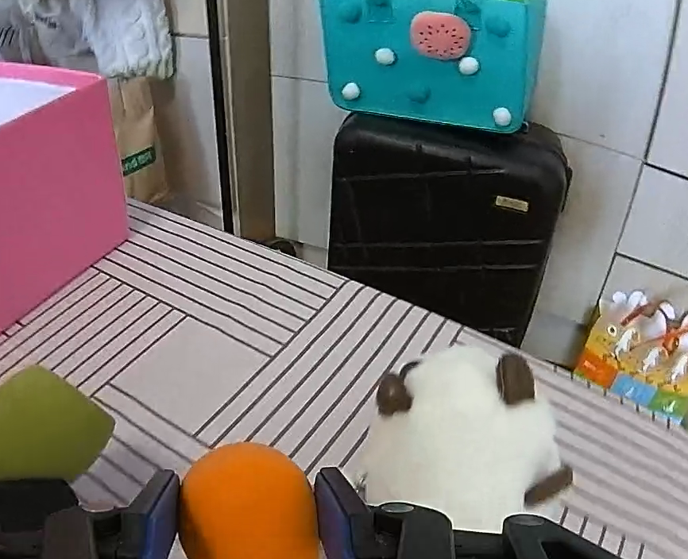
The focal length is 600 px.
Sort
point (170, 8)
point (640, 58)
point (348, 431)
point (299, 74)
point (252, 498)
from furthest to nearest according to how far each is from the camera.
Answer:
point (170, 8), point (299, 74), point (640, 58), point (348, 431), point (252, 498)

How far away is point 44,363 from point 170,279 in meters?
0.087

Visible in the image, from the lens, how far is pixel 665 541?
0.213m

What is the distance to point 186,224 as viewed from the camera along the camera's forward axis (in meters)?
0.368

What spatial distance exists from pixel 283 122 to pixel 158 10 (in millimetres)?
384

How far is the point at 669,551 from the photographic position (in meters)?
0.210

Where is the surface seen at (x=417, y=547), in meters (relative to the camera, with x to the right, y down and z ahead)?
(0.013, 0.044, 0.091)

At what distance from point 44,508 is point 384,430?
0.111 meters

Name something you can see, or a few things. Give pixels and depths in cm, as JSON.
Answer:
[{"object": "teal bag", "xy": [433, 40], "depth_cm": 73.7}, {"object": "white plush toy", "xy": [465, 437], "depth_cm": 17.7}, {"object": "orange egg-shaped sponge", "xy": [250, 528], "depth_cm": 13.2}, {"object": "black suitcase", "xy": [445, 222], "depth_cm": 84.7}]

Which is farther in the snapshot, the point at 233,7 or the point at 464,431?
the point at 233,7

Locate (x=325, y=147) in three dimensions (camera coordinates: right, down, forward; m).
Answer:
(-0.031, -0.250, 1.104)

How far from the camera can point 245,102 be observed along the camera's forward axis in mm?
1177

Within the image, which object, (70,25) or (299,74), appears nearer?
(299,74)

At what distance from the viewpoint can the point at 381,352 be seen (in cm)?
29.0

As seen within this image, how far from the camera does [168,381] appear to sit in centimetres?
26.4

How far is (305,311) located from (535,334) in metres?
0.952

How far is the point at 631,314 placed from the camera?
3.321 feet

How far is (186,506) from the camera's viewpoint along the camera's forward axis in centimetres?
13.7
